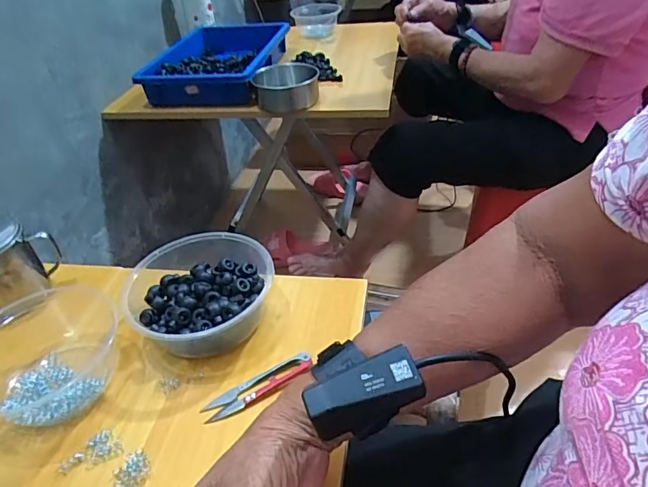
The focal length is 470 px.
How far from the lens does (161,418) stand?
404 millimetres

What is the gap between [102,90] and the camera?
0.928m

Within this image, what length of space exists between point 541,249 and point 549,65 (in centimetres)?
64.7

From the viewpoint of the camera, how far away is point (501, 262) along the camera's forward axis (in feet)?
1.015

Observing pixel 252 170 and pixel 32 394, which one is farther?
pixel 252 170

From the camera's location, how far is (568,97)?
851 millimetres

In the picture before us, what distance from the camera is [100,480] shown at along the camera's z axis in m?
0.365

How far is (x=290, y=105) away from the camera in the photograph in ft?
2.819

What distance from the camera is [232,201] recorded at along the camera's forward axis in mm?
1553

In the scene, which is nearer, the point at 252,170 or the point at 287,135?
the point at 287,135

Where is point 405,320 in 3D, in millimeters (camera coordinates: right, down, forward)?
(55, 52, 319)

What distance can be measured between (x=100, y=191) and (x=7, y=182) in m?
0.192

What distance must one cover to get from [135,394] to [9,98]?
59.3cm

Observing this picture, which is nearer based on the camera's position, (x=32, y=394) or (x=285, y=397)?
(x=285, y=397)

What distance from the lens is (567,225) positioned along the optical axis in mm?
293

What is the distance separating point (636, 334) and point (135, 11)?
3.706 ft

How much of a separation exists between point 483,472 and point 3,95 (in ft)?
2.742

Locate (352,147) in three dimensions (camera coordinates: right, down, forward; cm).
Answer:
(9.8, -32.8, 160.4)

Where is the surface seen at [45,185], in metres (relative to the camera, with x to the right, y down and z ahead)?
(-0.497, -0.103, 0.838)

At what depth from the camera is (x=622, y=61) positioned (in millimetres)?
800

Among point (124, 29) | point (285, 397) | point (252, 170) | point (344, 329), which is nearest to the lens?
point (285, 397)

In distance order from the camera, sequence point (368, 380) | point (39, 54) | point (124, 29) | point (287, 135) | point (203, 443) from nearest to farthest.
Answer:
point (368, 380)
point (203, 443)
point (39, 54)
point (124, 29)
point (287, 135)

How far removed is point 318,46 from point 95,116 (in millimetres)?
526
